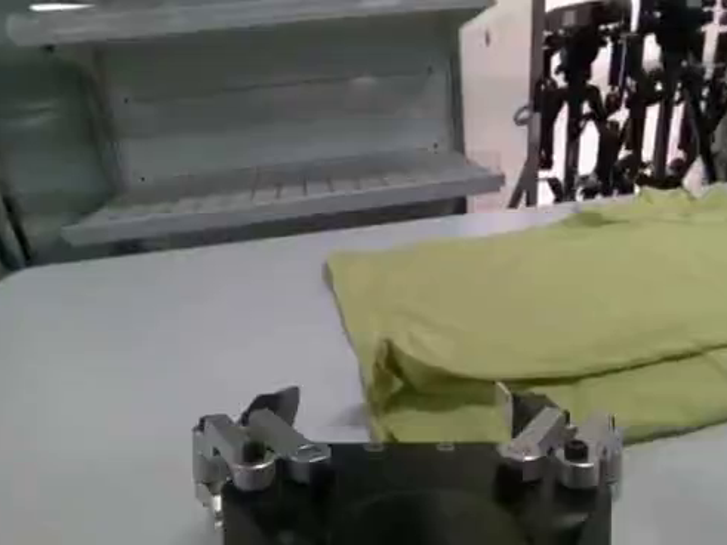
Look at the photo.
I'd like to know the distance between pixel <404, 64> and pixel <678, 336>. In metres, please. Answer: Roughly 1.135m.
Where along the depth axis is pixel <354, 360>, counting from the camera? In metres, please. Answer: That's 0.321m.
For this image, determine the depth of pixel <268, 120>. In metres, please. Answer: The camera is 1.284m from pixel <268, 120>.
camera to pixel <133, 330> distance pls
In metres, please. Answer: I'd estimate 0.389m.
